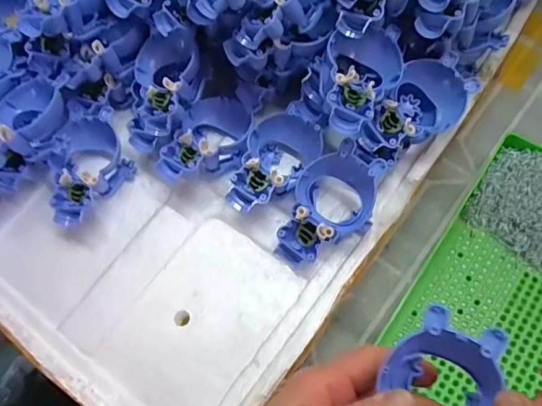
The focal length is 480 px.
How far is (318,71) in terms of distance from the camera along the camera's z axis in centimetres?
37.9

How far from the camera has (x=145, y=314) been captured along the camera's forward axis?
36.7 centimetres

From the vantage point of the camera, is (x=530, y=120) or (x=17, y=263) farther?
(x=530, y=120)

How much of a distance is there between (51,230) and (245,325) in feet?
0.615

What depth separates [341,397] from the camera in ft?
0.834

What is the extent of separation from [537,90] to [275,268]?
0.313 m

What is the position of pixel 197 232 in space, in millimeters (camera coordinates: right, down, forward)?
(-61, 24, 392)

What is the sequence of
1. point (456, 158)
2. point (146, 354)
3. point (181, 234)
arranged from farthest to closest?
1. point (456, 158)
2. point (181, 234)
3. point (146, 354)

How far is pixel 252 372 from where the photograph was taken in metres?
0.342

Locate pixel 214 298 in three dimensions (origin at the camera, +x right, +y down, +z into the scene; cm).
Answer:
(-4.4, 7.4, 37.0)

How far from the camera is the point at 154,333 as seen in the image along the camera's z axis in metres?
0.361

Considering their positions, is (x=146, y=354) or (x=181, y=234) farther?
(x=181, y=234)

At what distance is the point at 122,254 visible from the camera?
39.0cm

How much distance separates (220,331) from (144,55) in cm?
24.3

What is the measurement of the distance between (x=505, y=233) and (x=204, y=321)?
0.823 ft

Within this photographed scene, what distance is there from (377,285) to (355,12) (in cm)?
21.5

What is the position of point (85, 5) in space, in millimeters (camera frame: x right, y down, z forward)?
(-157, -166, 402)

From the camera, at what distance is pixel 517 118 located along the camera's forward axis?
452 mm

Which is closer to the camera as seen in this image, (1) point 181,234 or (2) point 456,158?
(1) point 181,234

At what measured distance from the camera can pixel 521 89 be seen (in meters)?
0.464

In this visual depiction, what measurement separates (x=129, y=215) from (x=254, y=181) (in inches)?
4.49

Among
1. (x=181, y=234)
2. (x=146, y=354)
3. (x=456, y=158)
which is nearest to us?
(x=146, y=354)

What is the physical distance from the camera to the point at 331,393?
0.830ft
